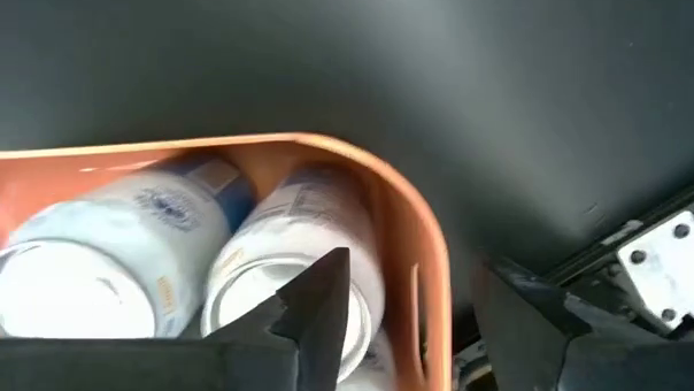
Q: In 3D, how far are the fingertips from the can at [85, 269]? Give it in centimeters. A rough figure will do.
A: The gap is 10 centimeters.
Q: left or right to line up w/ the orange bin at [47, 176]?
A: That's left.
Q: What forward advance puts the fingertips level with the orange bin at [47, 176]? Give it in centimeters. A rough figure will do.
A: Approximately 13 centimeters.
